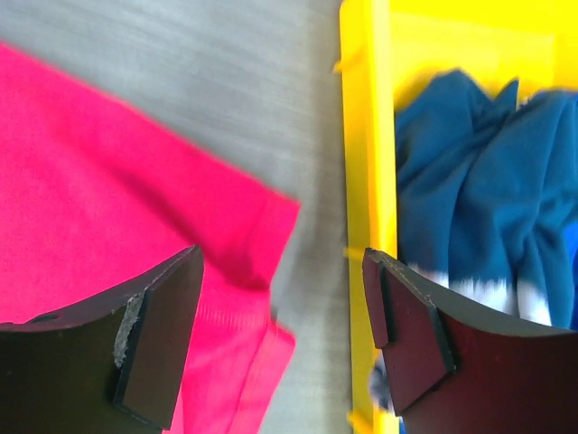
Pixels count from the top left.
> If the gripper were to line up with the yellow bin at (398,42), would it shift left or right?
Right, that's it.
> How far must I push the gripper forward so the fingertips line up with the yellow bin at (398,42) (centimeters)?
Close to 18.5 cm.
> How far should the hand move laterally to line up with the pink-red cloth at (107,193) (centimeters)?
I'd say 10.3 cm left.
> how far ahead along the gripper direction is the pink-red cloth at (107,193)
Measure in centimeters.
Something like 5.7 cm.
